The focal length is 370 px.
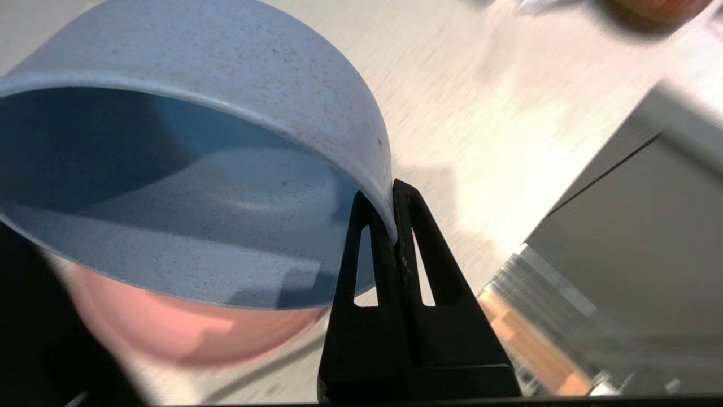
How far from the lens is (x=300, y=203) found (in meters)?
0.19

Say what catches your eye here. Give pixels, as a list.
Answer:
- blue-grey bowl (187, 164)

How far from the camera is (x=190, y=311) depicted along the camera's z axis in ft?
0.88

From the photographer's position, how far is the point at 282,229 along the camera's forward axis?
0.636 feet

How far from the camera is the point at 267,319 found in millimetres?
265

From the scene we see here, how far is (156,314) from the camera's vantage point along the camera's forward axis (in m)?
0.27

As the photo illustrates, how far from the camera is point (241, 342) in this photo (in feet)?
0.85

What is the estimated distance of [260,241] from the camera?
0.19 m
